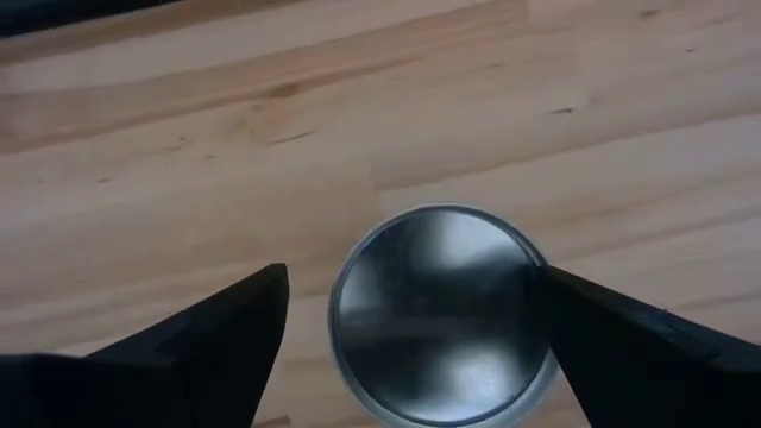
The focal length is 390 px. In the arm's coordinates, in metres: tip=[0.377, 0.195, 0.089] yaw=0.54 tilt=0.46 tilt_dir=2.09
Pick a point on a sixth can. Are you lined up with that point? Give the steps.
Sixth can: pixel (435, 312)
Spot straight below the gripper: (418, 284)
Error right in the image ≈ 0.005 m
Error up in the image ≈ -0.008 m
Image right, in the arm's axes = (cos(yaw), sin(yaw)) = (cos(0.54), sin(0.54)) = (0.858, 0.514)
Image up, in the arm's axes = (-sin(yaw), cos(yaw)) = (-0.514, 0.858)
Move = error right × image right + error up × image up = 0.005 × (0.858, 0.514) + (-0.008) × (-0.514, 0.858) = (0.008, -0.004) m
Target = tip + move = (0.377, 0.195) + (0.008, -0.004) = (0.385, 0.191) m
Length of the move = √(0.008² + (-0.004)²) = 0.009 m
Lined up (within 0.02 m)? 0.009 < 0.02, so yes
